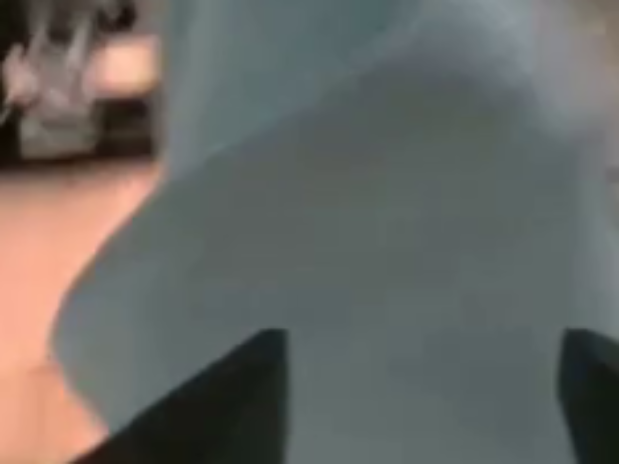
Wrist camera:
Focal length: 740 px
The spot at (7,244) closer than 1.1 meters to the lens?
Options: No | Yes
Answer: Yes
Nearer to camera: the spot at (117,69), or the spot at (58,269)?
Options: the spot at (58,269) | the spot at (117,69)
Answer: the spot at (58,269)
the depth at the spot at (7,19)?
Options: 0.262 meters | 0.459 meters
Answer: 0.459 meters
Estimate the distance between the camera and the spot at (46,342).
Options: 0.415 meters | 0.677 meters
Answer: 0.415 meters
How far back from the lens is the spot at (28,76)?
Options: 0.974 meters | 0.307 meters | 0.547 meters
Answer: 0.547 meters
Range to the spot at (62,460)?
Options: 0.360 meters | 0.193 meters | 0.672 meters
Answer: 0.360 meters
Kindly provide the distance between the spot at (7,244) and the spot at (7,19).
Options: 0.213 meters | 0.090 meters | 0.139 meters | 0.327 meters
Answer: 0.139 meters
